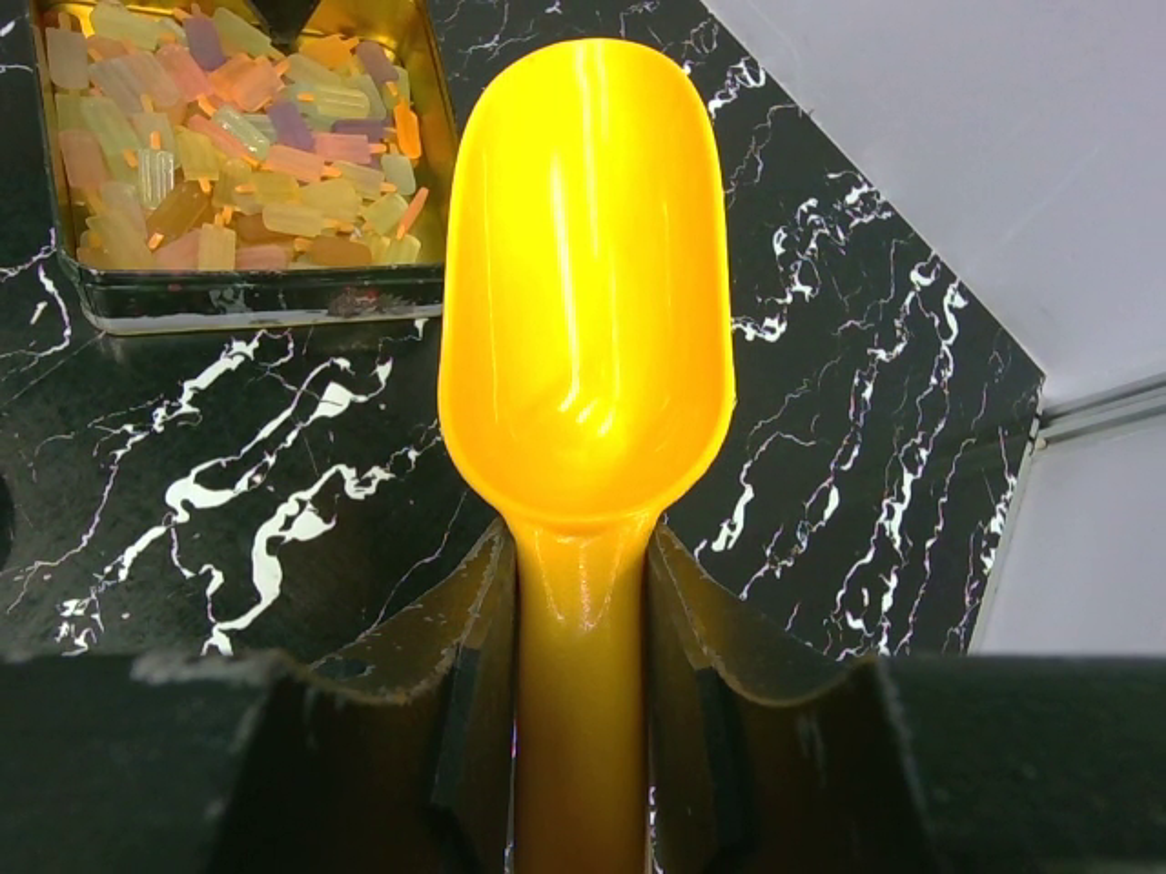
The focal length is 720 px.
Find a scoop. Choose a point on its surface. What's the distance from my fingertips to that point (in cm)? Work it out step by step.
Where the fingertips would meet: pixel (581, 538), depth: about 14.9 cm
Scoop: pixel (585, 383), depth: about 16.0 cm
Ahead = object depth - fingertip depth = 16.0 - 14.9 = 1.1 cm
Right of the fingertips: about 0.1 cm
Down from the fingertips: about -3.3 cm
Total distance = sqrt(ahead^2 + right^2 + down^2) = sqrt(1.1^2 + 0.1^2 + (-3.3)^2) = 3.5 cm
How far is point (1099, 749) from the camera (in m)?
0.031
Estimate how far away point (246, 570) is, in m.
0.308
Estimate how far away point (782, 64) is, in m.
0.566
